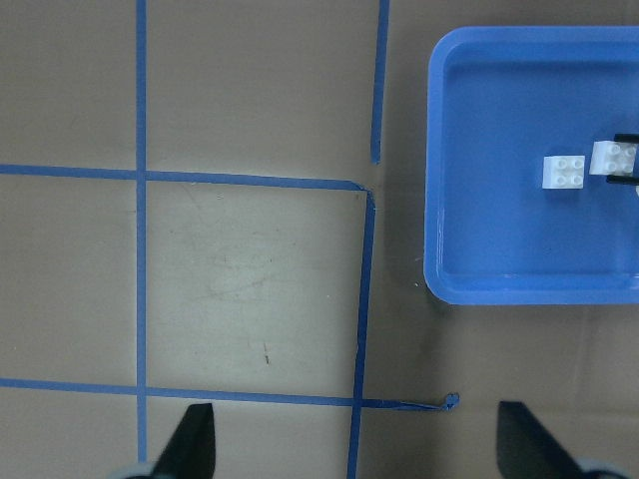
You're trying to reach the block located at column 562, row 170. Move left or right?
Pretty sure it's right.
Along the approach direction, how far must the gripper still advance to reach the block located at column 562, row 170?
Close to 11.9 in.
